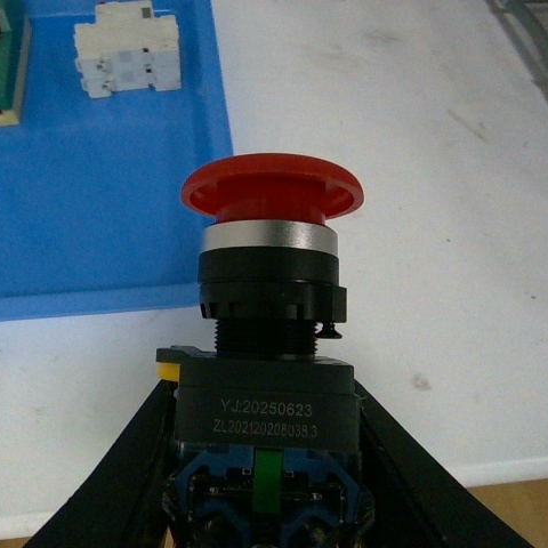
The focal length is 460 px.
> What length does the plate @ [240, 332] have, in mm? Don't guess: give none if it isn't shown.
none
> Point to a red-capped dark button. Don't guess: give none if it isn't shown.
[271, 194]
